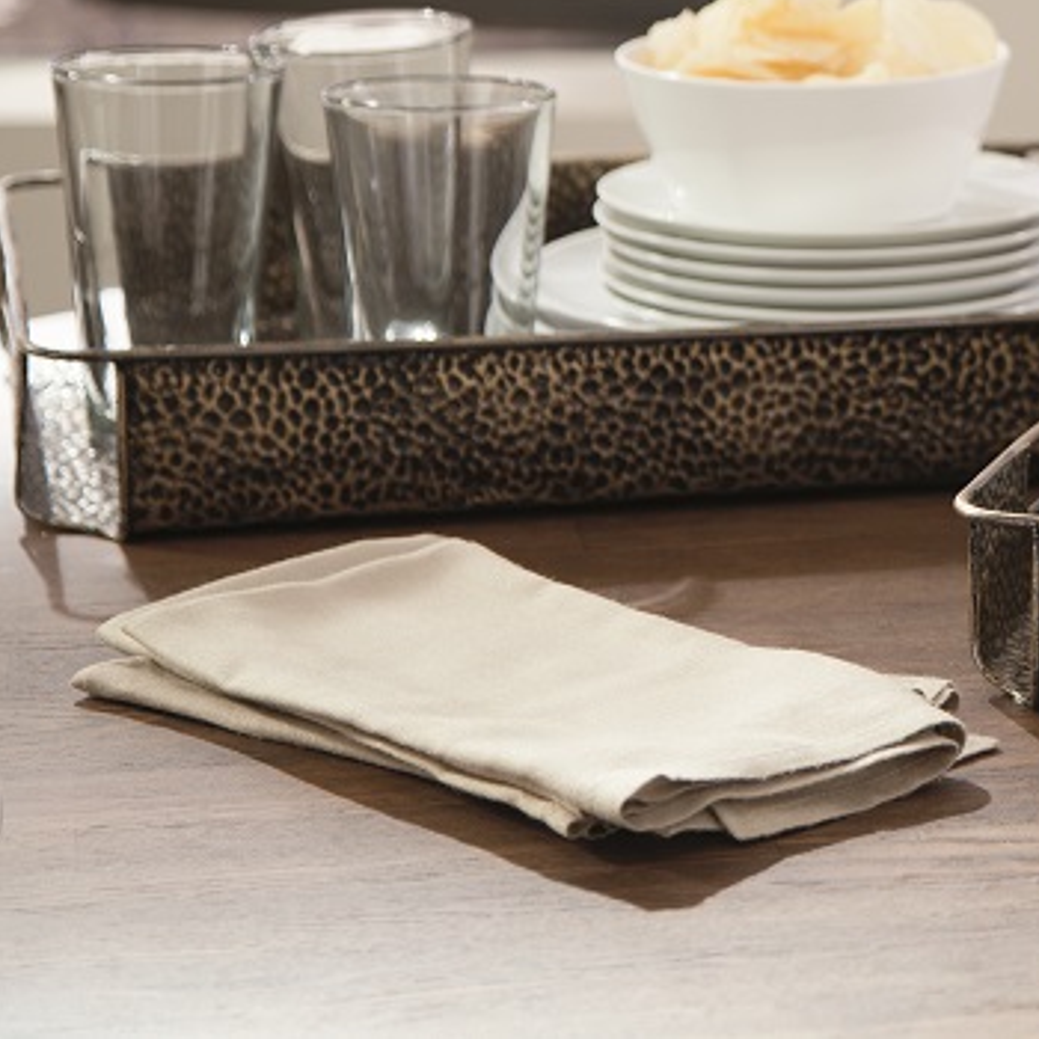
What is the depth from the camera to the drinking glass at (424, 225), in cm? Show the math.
Edges: (437, 75), (437, 341)
Physical size across the line of sight ≈ 10.4 cm
Size in pixels = 341 − 75 = 266 px
Focal length ≈ 5710 px
Distance = focal length × physical size / size in pixels = 5710 × 10.4 / 266 = 223.2 cm
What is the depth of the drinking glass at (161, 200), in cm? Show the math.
Edges: (158, 47), (158, 350)
Physical size across the line of sight ≈ 11.9 cm
Size in pixels = 350 − 47 = 303 px
Distance = focal length × physical size / size in pixels = 5710 × 11.9 / 303 = 224.3 cm
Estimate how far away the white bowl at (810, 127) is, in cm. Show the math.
Edges: (618, 73), (1006, 73)
Physical size across the line of sight ≈ 15.6 cm
Size in pixels = 1006 − 618 = 388 px
Distance = focal length × physical size / size in pixels = 5710 × 15.6 / 388 = 229.6 cm
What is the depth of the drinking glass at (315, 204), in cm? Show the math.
Edges: (346, 10), (346, 336)
Physical size across the line of sight ≈ 13.0 cm
Size in pixels = 336 − 10 = 326 px
Distance = focal length × physical size / size in pixels = 5710 × 13.0 / 326 = 227.7 cm
